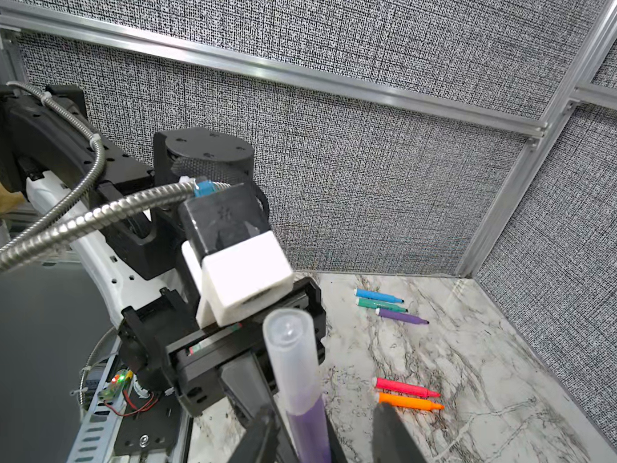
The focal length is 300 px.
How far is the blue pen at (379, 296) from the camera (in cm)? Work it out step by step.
Physical size ≈ 11.6 cm
Edges: (355, 292), (403, 301)
Apparent size = √((403 - 355)² + (301 - 292)²) = 49 px
Distance = focal length × physical size / apparent size = 300 × 11.6 / 49 = 71.0 cm
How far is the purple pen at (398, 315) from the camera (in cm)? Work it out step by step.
Physical size ≈ 12.5 cm
Edges: (375, 311), (428, 322)
Apparent size = √((428 - 375)² + (322 - 311)²) = 54 px
Distance = focal length × physical size / apparent size = 300 × 12.5 / 54 = 69.4 cm
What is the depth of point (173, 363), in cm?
17.2
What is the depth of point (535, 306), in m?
0.72
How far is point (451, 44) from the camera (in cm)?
58.3
